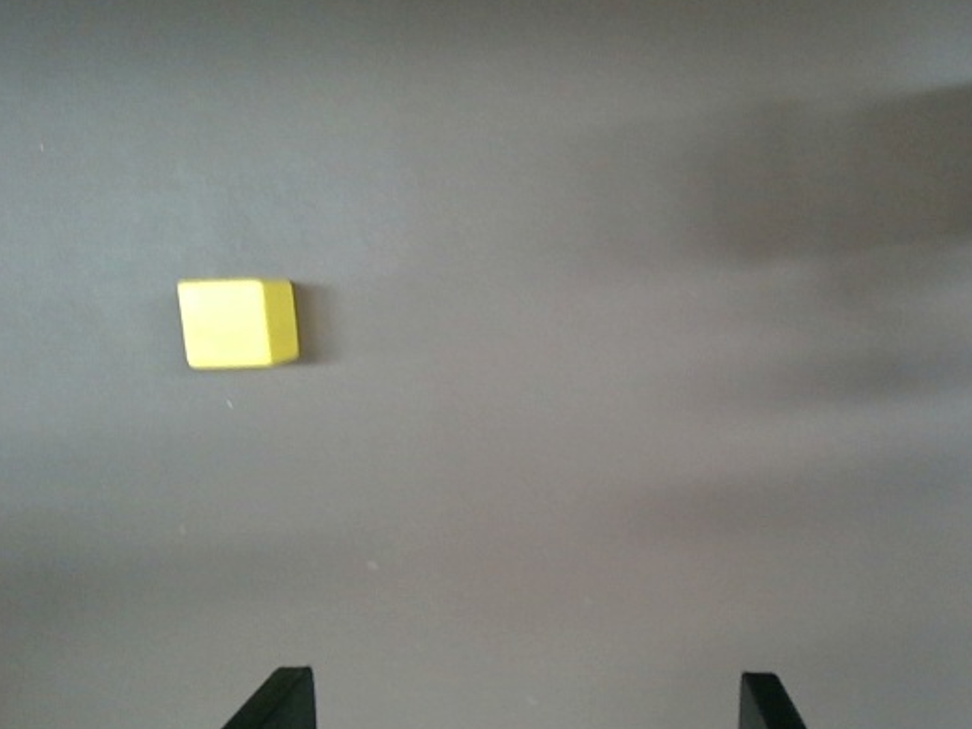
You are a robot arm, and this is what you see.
### Looking at the block at [238, 322], how wide is it (centimeters)? Round it.
7 cm

### i need the depth for the block at [238, 322]
[centimeters] Round it.
41 cm

